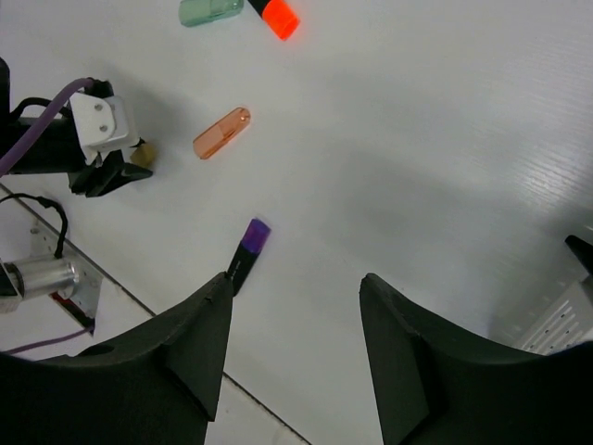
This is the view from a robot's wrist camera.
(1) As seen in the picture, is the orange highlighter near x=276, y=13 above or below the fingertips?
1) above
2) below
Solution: 1
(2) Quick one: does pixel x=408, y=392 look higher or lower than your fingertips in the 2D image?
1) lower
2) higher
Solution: 1
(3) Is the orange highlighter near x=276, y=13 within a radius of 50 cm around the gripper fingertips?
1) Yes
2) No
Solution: 1
